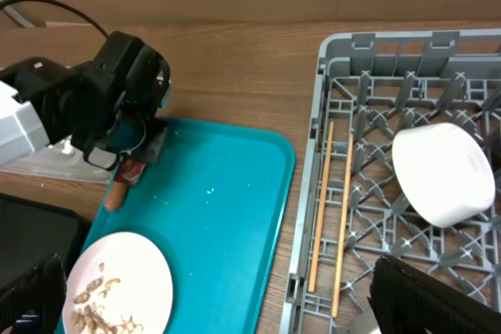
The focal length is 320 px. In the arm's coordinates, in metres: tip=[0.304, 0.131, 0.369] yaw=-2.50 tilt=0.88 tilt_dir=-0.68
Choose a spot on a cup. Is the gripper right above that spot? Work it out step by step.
Cup: at (440, 161)
Where the gripper would land: (293, 290)
Error right in the image ~ 0.161 m
Error up in the image ~ 0.121 m
Image right, in the arm's axes = (cos(yaw), sin(yaw)) = (cos(-2.50), sin(-2.50)) = (-0.801, -0.598)
Image up, in the arm's axes = (-sin(yaw), cos(yaw)) = (0.598, -0.801)
Move = error right * image right + error up * image up = 0.161 * (-0.801, -0.598) + 0.121 * (0.598, -0.801) = (-0.057, -0.193) m
New position = tip + move = (0.304, 0.131) + (-0.057, -0.193) = (0.247, -0.062) m
Length of the move = sqrt((-0.057)**2 + (-0.193)**2) = 0.201 m
Lined up (within 0.02 m)? 0.201 >= 0.02, so no
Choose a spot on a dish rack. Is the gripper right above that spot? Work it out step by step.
Dish rack: at (460, 76)
Where the gripper would land: (293, 290)
Error right in the image ~ 0.223 m
Error up in the image ~ 0.242 m
Image right, in the arm's axes = (cos(yaw), sin(yaw)) = (cos(-2.50), sin(-2.50)) = (-0.801, -0.598)
Image up, in the arm's axes = (-sin(yaw), cos(yaw)) = (0.598, -0.801)
Move = error right * image right + error up * image up = 0.223 * (-0.801, -0.598) + 0.242 * (0.598, -0.801) = (-0.034, -0.327) m
New position = tip + move = (0.304, 0.131) + (-0.034, -0.327) = (0.270, -0.196) m
Length of the move = sqrt((-0.034)**2 + (-0.327)**2) = 0.329 m
Lined up (within 0.02 m)? 0.329 >= 0.02, so no
